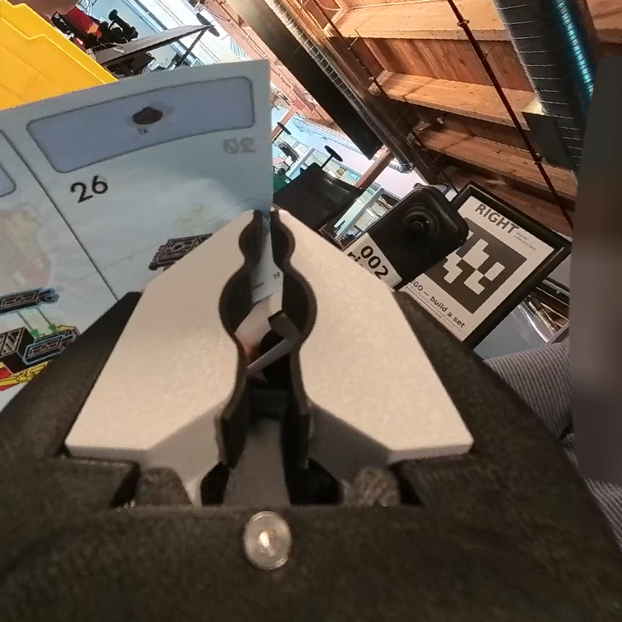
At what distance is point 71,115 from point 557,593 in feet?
0.39

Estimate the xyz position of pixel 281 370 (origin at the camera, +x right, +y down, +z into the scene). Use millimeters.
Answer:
(-17, 32, 242)

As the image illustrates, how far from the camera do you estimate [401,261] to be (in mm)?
273

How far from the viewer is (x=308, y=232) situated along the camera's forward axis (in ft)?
0.38

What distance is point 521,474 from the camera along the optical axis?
68 mm

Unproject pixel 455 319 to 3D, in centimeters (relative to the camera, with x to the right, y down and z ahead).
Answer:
(29.8, 0.8, 91.2)

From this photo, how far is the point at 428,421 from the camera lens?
7.4 cm

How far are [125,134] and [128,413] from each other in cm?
7.0

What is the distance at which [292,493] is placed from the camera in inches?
10.43

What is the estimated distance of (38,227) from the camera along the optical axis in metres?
0.10

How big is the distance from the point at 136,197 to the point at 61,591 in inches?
3.64

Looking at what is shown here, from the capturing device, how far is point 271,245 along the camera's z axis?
13.8cm

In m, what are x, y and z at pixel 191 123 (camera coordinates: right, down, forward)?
(-0.032, -0.051, 0.104)

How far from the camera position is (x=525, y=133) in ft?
14.32

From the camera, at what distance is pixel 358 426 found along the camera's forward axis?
71mm

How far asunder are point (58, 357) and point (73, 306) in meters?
0.05

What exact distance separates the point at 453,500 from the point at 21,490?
6.0 cm
